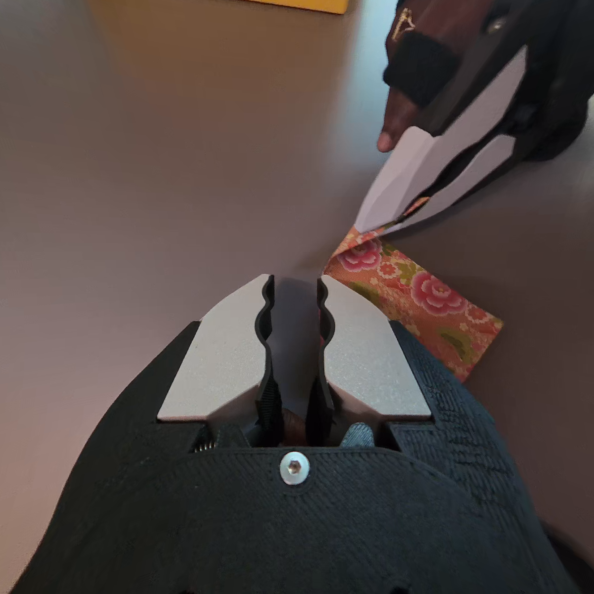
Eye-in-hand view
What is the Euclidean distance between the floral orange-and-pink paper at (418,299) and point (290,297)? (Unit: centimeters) 8.0 cm
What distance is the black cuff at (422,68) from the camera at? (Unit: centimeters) 11.9 cm
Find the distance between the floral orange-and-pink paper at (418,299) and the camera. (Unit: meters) 0.157 m
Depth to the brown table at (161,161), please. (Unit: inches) 7.2 in
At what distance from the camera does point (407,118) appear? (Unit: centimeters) 12.9 cm
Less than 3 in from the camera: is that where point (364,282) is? no
